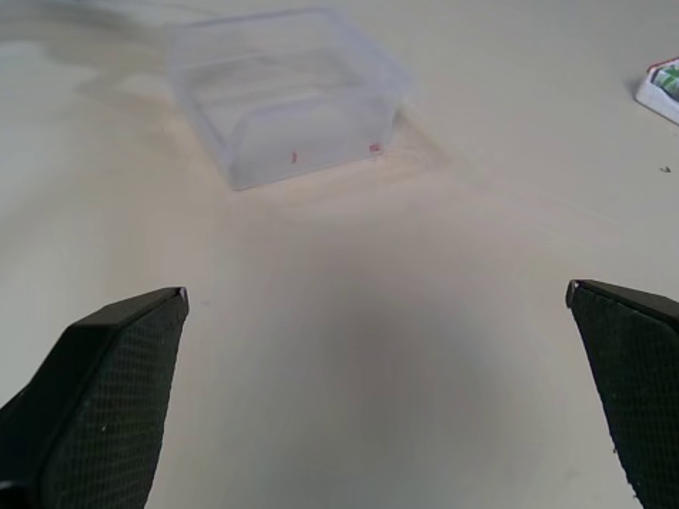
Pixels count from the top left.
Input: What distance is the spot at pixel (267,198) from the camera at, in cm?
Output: 27.4 cm
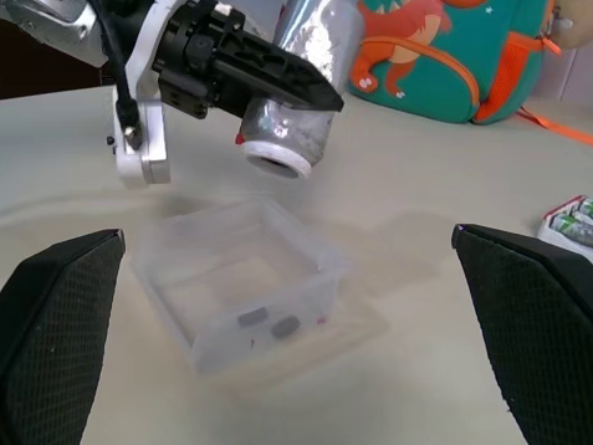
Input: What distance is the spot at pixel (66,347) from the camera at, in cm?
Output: 7.1 cm
